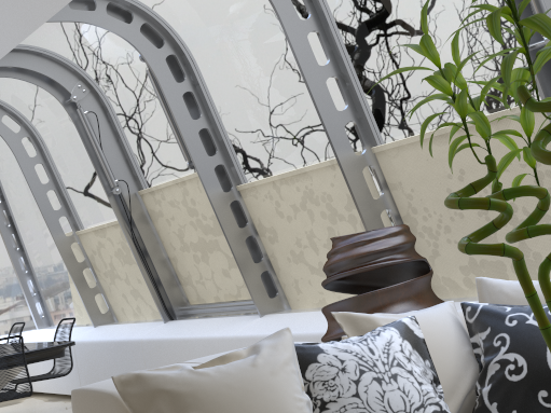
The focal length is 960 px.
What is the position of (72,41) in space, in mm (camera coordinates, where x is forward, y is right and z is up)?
(7774, -1656, 1347)

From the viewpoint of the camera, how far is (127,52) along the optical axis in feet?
25.0

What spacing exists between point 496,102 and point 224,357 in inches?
111

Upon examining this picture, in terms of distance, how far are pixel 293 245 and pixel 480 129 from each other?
5296 mm

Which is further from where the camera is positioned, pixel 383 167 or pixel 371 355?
pixel 383 167

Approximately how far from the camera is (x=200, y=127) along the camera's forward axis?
718cm

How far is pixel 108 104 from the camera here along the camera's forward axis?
8.33 meters

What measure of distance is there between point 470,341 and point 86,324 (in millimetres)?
7615

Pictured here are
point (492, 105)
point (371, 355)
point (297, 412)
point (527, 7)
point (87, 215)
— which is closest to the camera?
point (297, 412)

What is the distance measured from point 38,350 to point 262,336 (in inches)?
70.5

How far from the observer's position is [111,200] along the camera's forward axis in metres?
8.38

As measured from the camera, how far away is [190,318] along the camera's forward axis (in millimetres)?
8392

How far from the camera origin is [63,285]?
10755 millimetres

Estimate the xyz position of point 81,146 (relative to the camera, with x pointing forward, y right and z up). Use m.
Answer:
(9.04, -1.85, 0.58)

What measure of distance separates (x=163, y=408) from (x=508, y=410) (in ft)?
3.79

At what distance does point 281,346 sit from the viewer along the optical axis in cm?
301

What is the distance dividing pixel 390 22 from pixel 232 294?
3.12 m

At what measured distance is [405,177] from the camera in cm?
589

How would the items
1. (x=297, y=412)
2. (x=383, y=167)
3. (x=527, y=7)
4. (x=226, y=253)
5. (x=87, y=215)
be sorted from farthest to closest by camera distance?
(x=87, y=215) → (x=226, y=253) → (x=383, y=167) → (x=527, y=7) → (x=297, y=412)

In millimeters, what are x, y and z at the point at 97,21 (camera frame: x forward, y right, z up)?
(6801, -1268, 1319)

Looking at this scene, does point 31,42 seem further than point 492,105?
Yes

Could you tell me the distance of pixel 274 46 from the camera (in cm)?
641

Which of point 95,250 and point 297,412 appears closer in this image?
point 297,412
